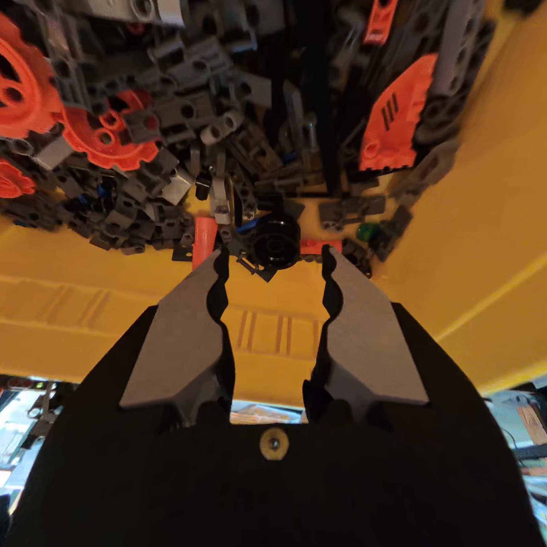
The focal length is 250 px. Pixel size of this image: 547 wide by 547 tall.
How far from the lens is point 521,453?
1.398 m

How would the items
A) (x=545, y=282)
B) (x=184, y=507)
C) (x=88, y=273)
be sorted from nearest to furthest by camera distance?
(x=184, y=507) < (x=545, y=282) < (x=88, y=273)

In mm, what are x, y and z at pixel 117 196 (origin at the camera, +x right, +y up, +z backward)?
(-89, 44, -143)

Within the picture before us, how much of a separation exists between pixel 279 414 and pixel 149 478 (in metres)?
0.585

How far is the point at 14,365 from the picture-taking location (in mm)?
132

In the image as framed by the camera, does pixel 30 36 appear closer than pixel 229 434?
No

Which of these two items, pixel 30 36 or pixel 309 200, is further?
pixel 309 200

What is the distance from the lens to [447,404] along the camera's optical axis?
60 millimetres

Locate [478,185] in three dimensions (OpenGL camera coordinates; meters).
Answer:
(0.085, 0.037, -0.100)

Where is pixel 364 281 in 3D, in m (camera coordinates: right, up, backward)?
(0.038, -0.003, -0.104)

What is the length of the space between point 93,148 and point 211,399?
0.112m

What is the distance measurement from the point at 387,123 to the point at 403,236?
70 mm

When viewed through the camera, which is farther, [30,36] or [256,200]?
[256,200]

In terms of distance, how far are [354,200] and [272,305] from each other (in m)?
0.082

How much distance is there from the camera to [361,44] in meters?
0.092

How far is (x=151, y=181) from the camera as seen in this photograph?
0.428 feet

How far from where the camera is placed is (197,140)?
0.116 metres

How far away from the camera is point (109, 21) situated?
0.086 meters

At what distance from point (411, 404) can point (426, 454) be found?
0.035 ft

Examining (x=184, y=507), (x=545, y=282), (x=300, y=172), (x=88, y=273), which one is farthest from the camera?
(x=88, y=273)

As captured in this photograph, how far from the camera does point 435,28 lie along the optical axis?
0.281 feet

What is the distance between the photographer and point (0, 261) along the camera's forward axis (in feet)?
0.537

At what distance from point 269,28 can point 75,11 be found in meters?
0.062
